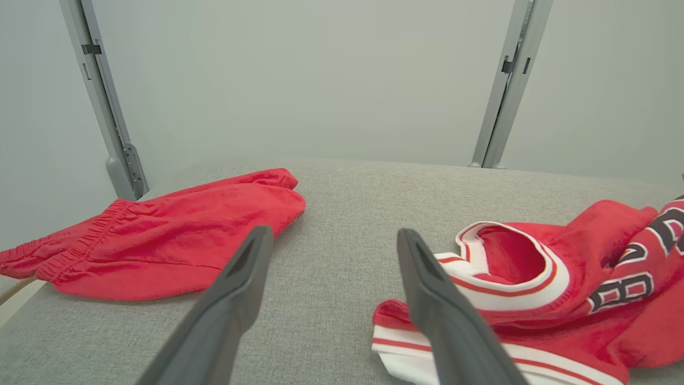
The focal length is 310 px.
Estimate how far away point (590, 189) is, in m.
0.426
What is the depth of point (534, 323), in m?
0.204
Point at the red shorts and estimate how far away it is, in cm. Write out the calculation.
Location: (163, 225)
Edges: (7, 275), (298, 217)
Apparent span = √((298 − 7)² + (275 − 217)²) = 297 px
Real span ≈ 28.2 cm
Depth = focal length × real span ÷ apparent span = 310 × 28.2 ÷ 297 = 29.4 cm
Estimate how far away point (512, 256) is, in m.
0.259
